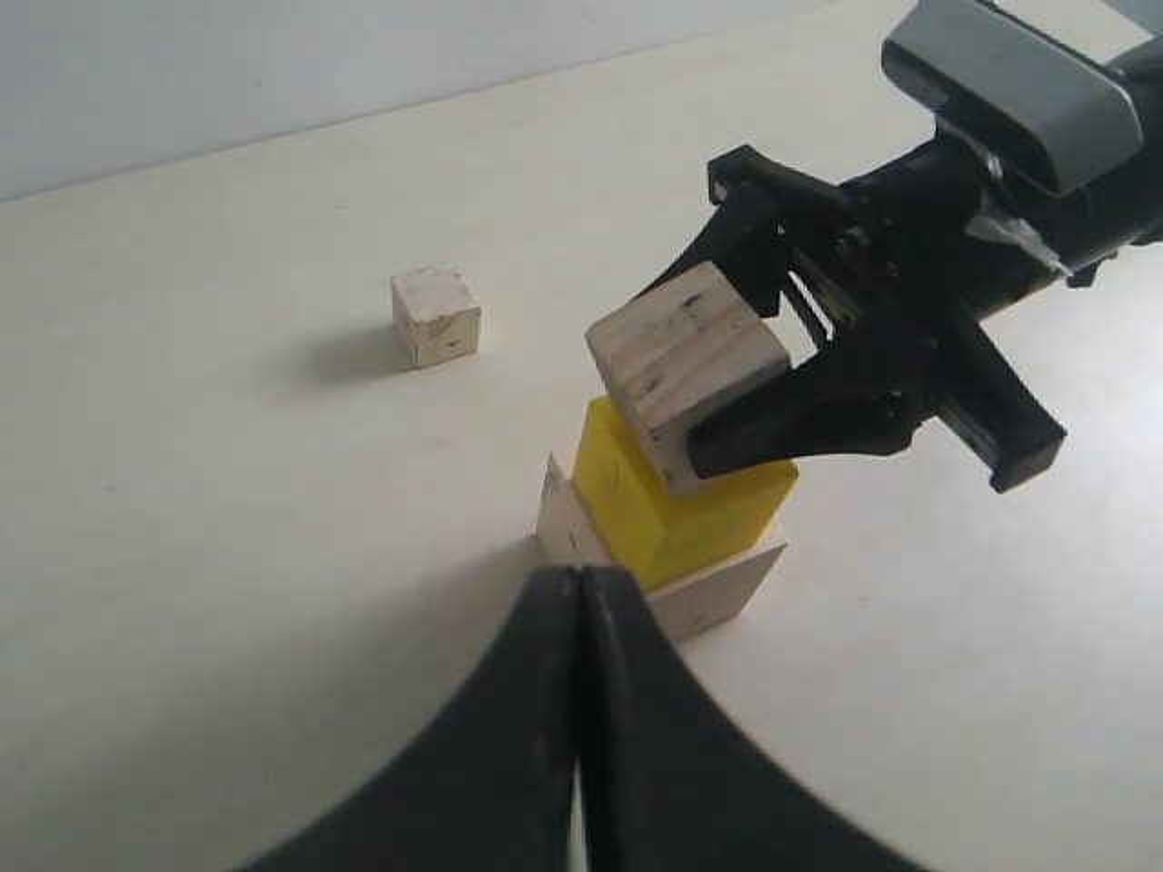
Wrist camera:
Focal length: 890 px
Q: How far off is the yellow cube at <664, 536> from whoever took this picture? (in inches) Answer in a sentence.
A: Relative to the camera, the yellow cube at <664, 536> sits at a depth of 12.6 in.
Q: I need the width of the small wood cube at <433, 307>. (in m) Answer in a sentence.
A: To grasp the small wood cube at <433, 307>, the gripper must open about 0.049 m.
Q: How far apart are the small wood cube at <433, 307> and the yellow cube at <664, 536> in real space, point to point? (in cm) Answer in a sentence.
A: The actual distance between the small wood cube at <433, 307> and the yellow cube at <664, 536> is close to 22.6 cm.
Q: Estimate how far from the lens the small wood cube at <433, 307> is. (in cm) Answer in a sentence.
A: From where the picture was taken, the small wood cube at <433, 307> is about 49.2 cm away.
